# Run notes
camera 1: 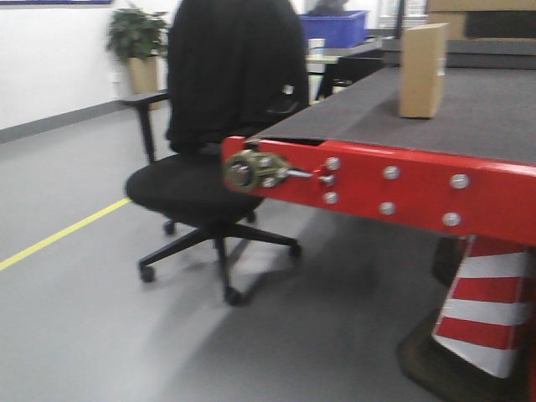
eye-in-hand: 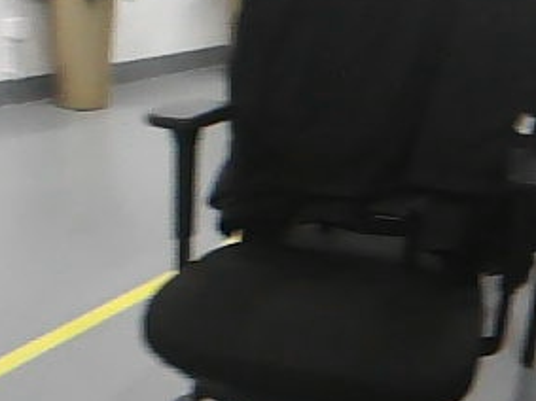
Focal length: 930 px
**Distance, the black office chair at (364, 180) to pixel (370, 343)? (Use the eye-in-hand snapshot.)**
0.34 metres

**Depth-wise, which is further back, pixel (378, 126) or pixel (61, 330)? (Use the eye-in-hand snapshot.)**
pixel (61, 330)

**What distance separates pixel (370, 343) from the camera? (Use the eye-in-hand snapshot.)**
1.33 metres

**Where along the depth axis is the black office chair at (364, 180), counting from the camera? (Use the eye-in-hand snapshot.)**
1.58 metres

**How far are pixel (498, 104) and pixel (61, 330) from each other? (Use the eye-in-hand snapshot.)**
1.31 metres

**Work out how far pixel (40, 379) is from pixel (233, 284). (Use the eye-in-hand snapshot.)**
0.85 metres

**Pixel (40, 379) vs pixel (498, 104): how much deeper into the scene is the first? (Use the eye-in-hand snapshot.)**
0.65 metres

